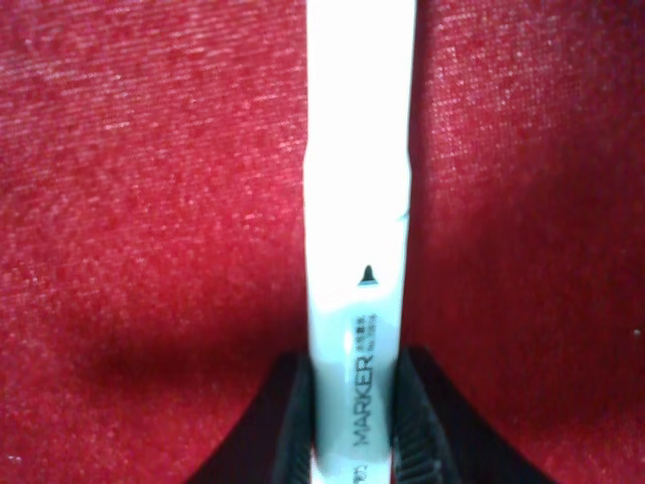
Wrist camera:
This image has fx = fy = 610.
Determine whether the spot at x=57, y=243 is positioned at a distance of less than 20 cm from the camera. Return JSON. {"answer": true}
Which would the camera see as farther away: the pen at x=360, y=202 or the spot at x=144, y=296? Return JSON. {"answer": "spot at x=144, y=296"}
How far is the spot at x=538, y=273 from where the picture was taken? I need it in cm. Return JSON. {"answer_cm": 11.7}
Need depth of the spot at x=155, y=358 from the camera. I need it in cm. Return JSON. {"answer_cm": 12.0}
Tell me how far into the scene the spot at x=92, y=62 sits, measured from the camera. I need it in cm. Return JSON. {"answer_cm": 9.4}
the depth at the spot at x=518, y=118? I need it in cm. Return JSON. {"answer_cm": 10.2}
